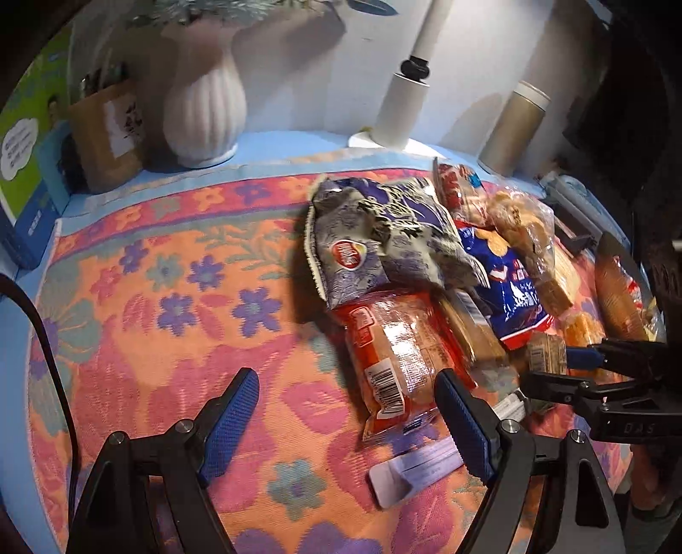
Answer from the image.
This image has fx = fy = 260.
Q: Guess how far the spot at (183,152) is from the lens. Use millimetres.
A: around 203 mm
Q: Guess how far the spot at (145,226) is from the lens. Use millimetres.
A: around 155 mm
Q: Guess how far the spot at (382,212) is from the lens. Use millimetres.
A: around 140 mm
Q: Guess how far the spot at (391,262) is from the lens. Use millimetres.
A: around 138 mm
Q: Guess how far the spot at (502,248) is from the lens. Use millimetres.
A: around 169 mm
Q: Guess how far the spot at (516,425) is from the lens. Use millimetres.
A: around 67 mm
